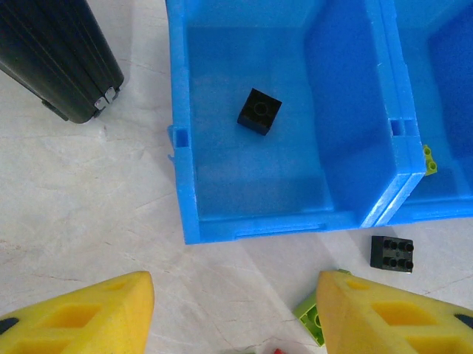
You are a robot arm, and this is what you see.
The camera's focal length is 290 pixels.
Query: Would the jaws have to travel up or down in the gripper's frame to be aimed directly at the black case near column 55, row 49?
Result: It's up.
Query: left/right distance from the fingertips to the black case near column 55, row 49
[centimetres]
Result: It's 11 centimetres to the left.
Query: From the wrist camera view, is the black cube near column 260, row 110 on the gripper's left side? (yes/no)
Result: no
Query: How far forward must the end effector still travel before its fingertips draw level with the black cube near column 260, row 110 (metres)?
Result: Something like 0.21 metres.
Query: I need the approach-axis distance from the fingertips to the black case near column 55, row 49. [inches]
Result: The black case near column 55, row 49: 5 inches.
